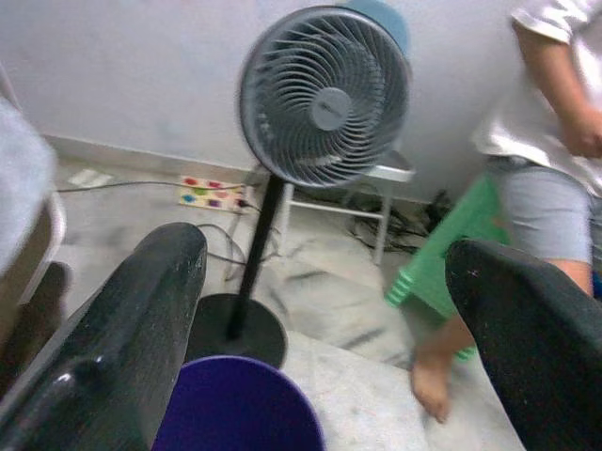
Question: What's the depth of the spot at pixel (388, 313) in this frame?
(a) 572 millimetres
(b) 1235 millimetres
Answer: (b) 1235 millimetres

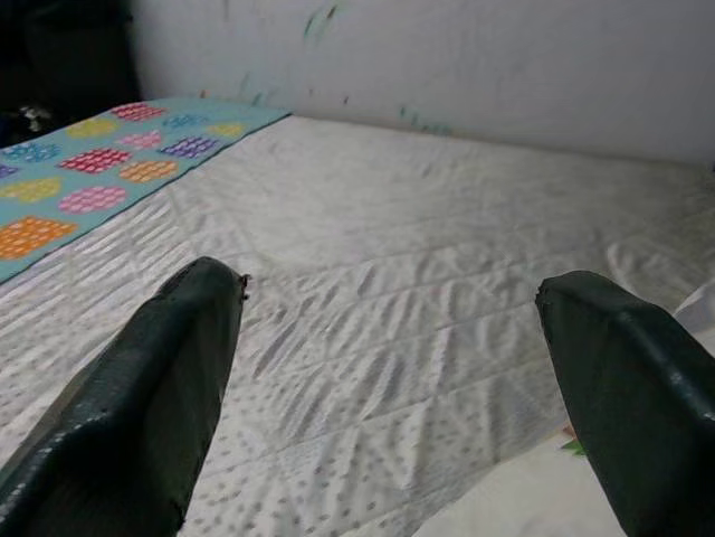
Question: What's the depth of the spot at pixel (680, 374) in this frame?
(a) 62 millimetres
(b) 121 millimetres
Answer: (a) 62 millimetres

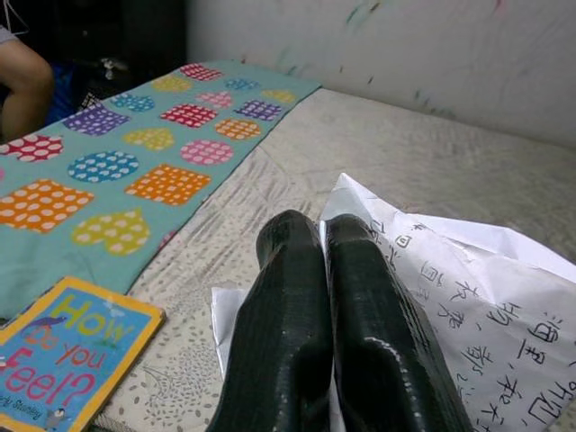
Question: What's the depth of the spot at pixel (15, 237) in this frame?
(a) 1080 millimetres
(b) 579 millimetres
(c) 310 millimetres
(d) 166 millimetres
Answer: (b) 579 millimetres

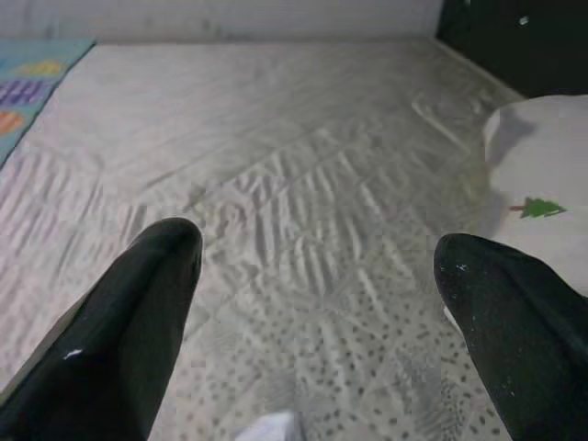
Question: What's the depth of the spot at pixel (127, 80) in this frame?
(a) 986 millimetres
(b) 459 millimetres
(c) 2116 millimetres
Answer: (a) 986 millimetres

